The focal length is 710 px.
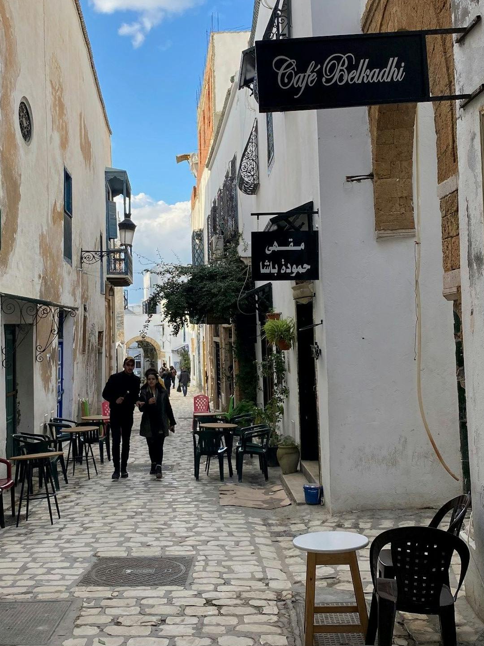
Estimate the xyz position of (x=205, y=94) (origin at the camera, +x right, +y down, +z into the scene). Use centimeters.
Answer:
(-143, -886, 2749)

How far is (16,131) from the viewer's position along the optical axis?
10.5 metres

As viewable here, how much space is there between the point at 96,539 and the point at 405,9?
574 centimetres

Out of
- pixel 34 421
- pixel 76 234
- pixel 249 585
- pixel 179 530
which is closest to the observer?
pixel 249 585

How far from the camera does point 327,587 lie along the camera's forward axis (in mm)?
5497

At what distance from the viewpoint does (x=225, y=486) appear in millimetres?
10154

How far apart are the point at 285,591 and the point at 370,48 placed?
3.90 metres

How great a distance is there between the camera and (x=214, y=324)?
16.0 metres

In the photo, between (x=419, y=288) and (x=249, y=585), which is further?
(x=419, y=288)

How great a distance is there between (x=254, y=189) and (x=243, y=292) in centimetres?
214

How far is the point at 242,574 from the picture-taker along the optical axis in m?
5.93

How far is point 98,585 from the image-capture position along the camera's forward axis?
5631 mm

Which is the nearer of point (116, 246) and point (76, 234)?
point (76, 234)

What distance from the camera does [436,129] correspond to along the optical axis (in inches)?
218

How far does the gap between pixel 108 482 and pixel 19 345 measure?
108 inches

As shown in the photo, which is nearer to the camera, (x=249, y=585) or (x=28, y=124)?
(x=249, y=585)

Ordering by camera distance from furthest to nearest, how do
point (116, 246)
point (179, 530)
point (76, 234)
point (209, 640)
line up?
1. point (116, 246)
2. point (76, 234)
3. point (179, 530)
4. point (209, 640)

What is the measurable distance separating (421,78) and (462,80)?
1.41ft

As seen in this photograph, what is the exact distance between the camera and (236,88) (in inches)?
632

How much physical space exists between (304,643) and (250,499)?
483 centimetres

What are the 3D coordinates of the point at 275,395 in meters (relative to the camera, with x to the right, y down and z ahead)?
(0.56, 1.22, 12.08)

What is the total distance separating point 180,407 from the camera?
26328 mm

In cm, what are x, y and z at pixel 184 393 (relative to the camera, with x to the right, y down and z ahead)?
(-282, 344, 3482)
